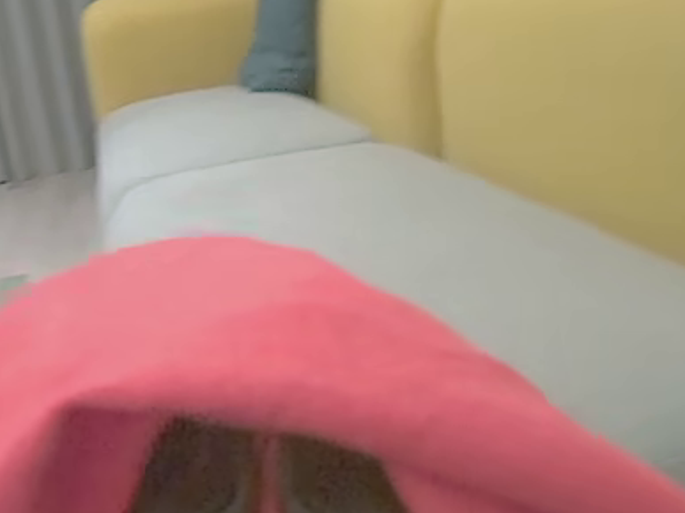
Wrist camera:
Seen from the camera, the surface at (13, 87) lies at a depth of 3440 mm.
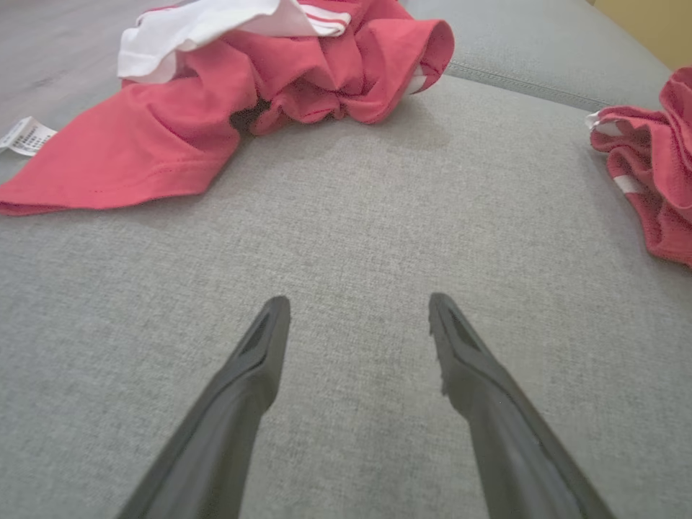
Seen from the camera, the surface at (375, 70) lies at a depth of 239 mm.
